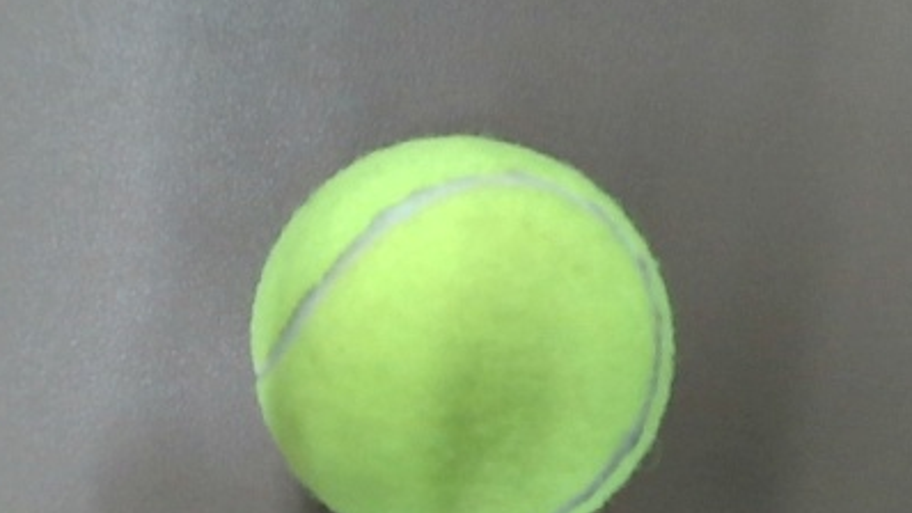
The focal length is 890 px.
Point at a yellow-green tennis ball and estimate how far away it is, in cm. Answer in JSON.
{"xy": [461, 324], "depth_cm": 12.7}
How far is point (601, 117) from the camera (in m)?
0.167
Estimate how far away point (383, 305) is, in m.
0.127
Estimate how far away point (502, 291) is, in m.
0.127
